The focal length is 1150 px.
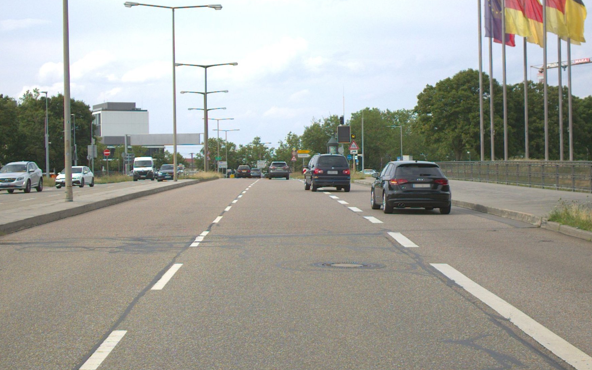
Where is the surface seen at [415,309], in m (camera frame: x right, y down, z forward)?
(1.19, 1.23, 11.42)

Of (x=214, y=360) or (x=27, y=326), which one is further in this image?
(x=27, y=326)

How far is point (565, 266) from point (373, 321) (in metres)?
6.41

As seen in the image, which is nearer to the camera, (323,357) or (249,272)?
(323,357)

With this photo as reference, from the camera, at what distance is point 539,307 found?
1173cm

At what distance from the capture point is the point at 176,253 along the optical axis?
56.8ft

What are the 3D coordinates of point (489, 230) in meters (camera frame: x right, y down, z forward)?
(3.82, 0.89, 22.77)

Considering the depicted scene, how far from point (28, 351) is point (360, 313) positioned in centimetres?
341

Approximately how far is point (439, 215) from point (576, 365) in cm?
1947

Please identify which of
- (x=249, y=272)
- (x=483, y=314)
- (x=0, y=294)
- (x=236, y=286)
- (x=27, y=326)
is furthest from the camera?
(x=249, y=272)

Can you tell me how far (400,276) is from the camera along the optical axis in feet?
47.5

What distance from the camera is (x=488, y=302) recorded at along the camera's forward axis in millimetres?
12048

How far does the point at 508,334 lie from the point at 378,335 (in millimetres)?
1136

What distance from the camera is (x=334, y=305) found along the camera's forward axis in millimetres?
11602

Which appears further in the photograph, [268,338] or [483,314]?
[483,314]

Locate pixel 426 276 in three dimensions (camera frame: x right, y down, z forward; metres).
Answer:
(1.64, 1.14, 14.55)

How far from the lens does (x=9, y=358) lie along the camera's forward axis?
28.2 ft

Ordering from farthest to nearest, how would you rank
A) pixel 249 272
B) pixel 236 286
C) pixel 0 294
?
pixel 249 272 → pixel 236 286 → pixel 0 294

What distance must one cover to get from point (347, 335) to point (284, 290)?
3202mm

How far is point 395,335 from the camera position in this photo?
32.3 feet

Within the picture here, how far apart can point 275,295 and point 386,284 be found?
167 cm

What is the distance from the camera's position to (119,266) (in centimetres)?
1537

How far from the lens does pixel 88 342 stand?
938 cm
